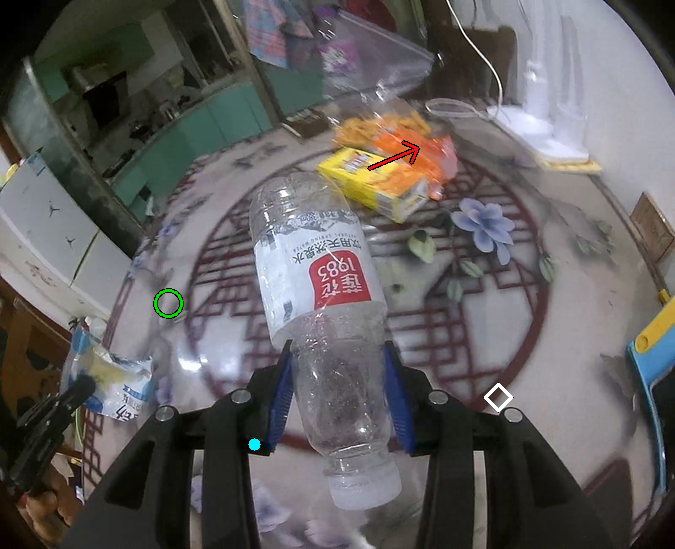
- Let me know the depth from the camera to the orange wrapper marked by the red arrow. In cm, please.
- 26.8 cm.
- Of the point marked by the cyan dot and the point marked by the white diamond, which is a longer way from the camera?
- The point marked by the white diamond.
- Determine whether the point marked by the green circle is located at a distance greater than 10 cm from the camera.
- Yep.
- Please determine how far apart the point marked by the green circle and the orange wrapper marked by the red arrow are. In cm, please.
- 38.1 cm.
